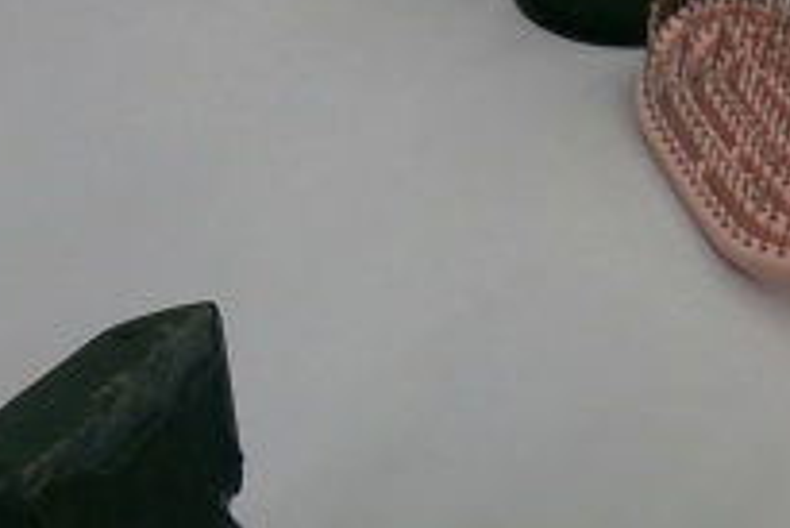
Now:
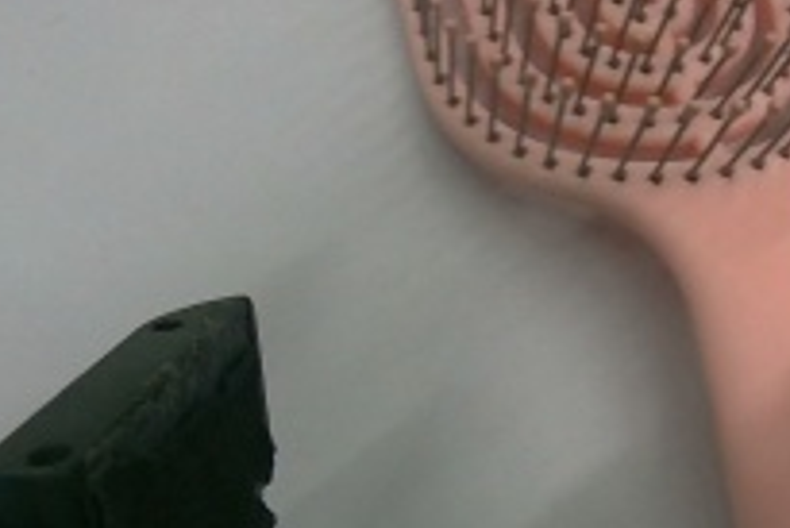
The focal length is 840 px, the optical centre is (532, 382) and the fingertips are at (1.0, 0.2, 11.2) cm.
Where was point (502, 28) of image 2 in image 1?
[756, 196]
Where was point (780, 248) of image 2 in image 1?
out of view
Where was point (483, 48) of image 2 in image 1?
[747, 206]
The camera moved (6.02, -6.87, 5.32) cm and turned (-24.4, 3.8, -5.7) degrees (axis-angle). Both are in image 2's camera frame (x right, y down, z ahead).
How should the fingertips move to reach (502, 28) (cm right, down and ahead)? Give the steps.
In image 1: (756, 196)
Lens distortion: small
Without the rotation = (756, 196) rotated by (24.4, -3.8, 5.7) degrees = (778, -211)
Shift in x = 778 - 502 = 276 px
Pixels from centre = 778 - 532 = 246 px
Depth = (focal length * move right - pixels from centre * move ahead) / shift = (840 * 6.02 - 246 * 5.32) / 276 = (5056.8 - 1308.72) / 276 = 3748.08 / 276 = 13.6 cm
Right of the camera = (x - centre x) * depth / focal length = (502 - 532) * 13.6 / 840 = -0.5 cm
Down from the camera = (y - centre y) * depth / focal length = (28 - 382) * 13.6 / 840 = -5.7 cm
Offset = (right, down, depth) - fingertips = (-0.5, -5.7, 13.6) - (1.0, 0.2, 11.2) = (-1.5, -5.9, 2.4) cm
Between the fingers? no
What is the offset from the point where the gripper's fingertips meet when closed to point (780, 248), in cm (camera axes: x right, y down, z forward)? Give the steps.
In image 1: out of view, so can't triangulate
Estimated depth ~ 11.8 cm
Right of the camera = (x - centre x) * depth / focal length = (780 - 532) * 11.8 / 840 = 3.5 cm
Down from the camera = (y - centre y) * depth / focal length = (248 - 382) * 11.8 / 840 = -1.9 cm
Offset = (right, down, depth) - fingertips = (3.5, -1.9, 11.8) - (1.0, 0.2, 11.2) = (2.5, -2.1, 0.6) cm
Between the fingers? maybe
